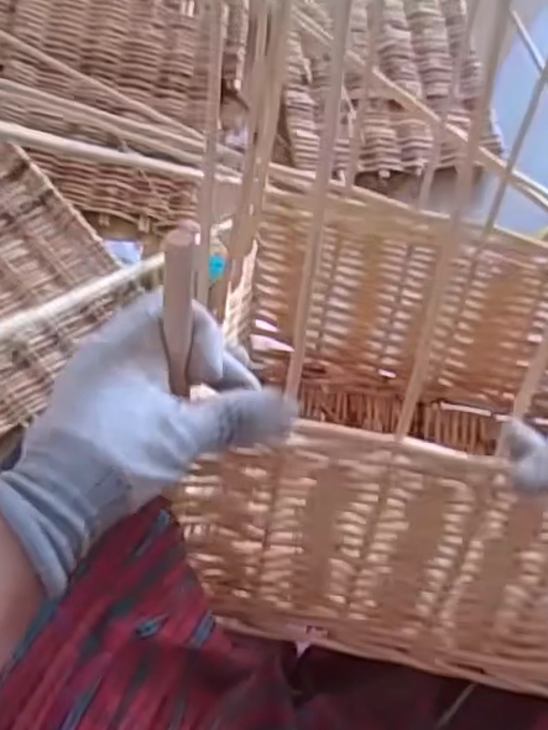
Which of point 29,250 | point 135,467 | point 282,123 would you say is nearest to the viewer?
point 135,467

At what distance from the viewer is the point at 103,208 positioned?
38.07 inches

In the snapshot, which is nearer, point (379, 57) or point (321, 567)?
point (321, 567)

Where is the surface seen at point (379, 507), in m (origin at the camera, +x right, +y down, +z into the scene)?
(0.058, 0.079, 0.434)

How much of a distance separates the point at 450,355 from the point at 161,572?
1.152ft

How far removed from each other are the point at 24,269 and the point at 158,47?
328 mm

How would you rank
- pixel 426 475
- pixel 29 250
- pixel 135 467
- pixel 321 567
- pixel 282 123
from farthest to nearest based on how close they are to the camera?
pixel 282 123 > pixel 29 250 > pixel 321 567 > pixel 426 475 > pixel 135 467

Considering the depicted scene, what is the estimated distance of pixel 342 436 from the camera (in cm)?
40.8

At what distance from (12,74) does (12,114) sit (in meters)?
0.069

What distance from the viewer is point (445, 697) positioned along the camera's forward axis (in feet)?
1.829

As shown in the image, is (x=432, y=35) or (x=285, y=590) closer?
(x=285, y=590)

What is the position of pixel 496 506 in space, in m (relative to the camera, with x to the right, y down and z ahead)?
(0.119, 0.077, 0.425)

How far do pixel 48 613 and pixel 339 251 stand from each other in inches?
14.41

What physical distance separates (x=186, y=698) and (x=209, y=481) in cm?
12.3

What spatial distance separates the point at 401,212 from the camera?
0.620 m

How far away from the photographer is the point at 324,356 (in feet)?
2.309

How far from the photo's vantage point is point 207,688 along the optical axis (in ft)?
1.444

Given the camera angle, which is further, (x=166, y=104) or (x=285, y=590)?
(x=166, y=104)

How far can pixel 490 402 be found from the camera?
0.695 meters

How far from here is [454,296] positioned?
25.84 inches

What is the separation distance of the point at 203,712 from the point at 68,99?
0.790 metres

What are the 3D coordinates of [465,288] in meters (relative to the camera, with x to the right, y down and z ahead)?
(0.152, -0.058, 0.651)

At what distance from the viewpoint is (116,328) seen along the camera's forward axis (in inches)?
14.86
